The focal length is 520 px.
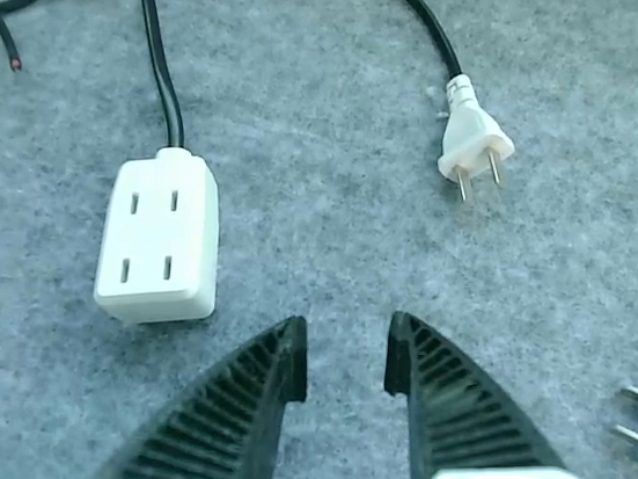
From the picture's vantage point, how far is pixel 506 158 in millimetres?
184

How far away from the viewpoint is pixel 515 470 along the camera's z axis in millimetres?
81

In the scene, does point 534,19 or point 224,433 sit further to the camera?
point 534,19

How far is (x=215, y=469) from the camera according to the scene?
8.3 cm

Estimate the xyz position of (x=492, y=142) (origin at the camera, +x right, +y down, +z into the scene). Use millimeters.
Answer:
(56, -32, 165)

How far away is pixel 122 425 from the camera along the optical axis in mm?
157

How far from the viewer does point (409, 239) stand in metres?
0.174

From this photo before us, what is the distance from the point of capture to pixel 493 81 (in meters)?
0.197

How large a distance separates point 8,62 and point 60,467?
0.147 metres

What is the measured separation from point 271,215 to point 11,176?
9.0 centimetres

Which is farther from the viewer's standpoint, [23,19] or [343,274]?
[23,19]

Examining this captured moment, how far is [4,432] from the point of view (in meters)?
0.157

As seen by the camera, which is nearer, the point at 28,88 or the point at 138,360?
the point at 138,360

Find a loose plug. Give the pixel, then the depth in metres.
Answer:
(475, 144), 0.167 metres

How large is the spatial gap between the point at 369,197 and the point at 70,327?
0.103m

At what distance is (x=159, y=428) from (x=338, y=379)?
7.6cm

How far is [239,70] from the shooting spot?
0.661 ft

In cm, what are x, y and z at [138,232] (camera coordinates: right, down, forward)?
(-5.3, -0.2, 15.7)
